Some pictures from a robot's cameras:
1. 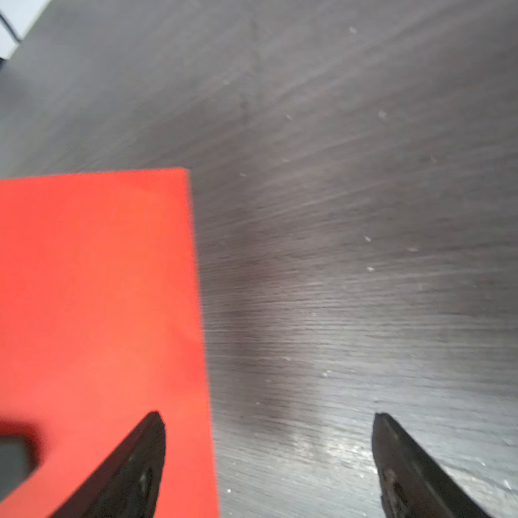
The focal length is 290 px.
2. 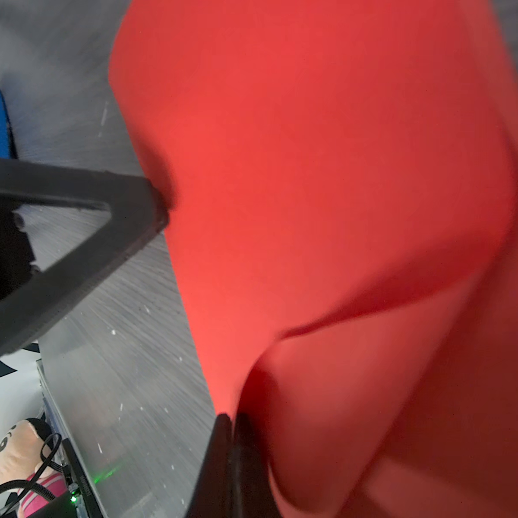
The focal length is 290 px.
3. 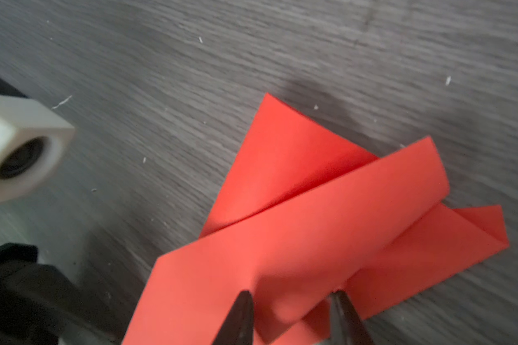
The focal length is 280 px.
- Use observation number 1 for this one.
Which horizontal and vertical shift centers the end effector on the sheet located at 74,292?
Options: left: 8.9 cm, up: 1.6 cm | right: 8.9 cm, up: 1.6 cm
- left: 8.9 cm, up: 1.6 cm
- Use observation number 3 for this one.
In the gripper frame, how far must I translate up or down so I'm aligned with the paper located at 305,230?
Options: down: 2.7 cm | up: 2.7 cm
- up: 2.7 cm
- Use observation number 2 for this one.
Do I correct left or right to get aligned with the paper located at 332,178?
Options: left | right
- right
